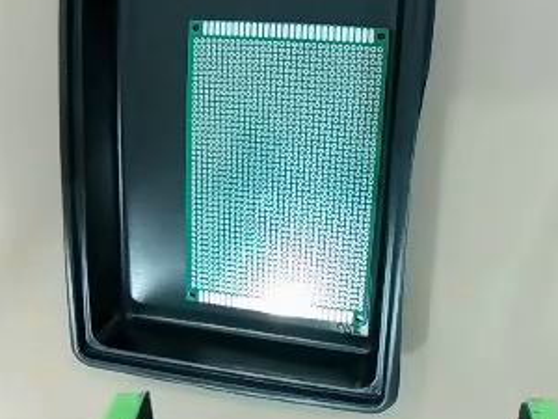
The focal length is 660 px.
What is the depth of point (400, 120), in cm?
22.4
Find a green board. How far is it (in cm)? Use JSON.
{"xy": [291, 174], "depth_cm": 26.3}
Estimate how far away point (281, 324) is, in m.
0.282
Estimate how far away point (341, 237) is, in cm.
26.7
